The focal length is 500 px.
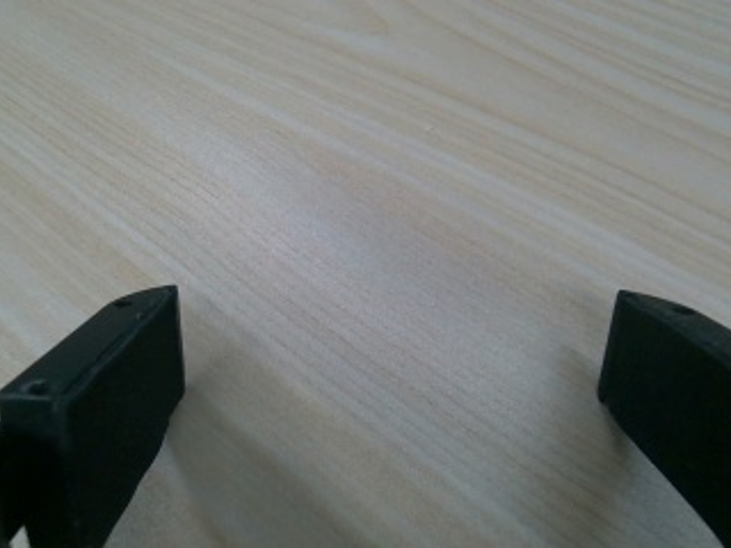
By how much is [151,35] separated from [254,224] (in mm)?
80

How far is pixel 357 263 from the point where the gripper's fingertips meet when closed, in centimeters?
1.1

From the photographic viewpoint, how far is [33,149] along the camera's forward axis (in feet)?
0.421

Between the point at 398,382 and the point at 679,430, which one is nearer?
the point at 679,430

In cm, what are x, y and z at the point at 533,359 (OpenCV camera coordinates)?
(3.6, 1.8, 10.8)

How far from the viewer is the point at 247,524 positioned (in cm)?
9.1

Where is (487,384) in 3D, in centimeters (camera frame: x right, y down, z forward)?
(2.5, 2.3, 10.5)

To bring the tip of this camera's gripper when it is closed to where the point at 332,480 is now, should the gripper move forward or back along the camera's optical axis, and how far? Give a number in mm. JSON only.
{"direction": "back", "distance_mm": 18}

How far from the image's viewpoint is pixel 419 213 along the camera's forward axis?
0.124m

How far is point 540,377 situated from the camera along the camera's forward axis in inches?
4.18

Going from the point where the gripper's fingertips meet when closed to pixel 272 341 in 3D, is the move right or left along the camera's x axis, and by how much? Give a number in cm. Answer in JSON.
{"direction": "left", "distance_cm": 2.3}

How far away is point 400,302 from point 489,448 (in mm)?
35

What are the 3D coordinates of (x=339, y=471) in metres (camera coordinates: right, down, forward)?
(-0.005, 0.038, 0.096)

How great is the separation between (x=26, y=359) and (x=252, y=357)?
0.160 feet

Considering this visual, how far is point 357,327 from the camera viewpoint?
0.358ft

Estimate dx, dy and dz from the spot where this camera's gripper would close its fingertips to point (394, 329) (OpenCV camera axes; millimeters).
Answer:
(3, 6, -3)

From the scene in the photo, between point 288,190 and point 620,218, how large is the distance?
0.083 metres

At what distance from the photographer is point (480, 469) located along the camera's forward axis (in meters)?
0.097

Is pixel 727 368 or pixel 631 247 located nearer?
pixel 727 368

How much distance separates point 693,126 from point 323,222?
0.351ft

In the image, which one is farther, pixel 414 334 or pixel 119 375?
pixel 414 334

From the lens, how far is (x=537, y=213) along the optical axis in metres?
0.125

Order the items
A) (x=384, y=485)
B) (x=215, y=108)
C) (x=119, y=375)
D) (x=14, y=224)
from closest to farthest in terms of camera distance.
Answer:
(x=119, y=375)
(x=384, y=485)
(x=14, y=224)
(x=215, y=108)

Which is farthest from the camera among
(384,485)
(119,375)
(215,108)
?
(215,108)

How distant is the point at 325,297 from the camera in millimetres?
112

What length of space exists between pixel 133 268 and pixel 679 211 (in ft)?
0.441

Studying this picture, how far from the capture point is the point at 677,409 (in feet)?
0.242
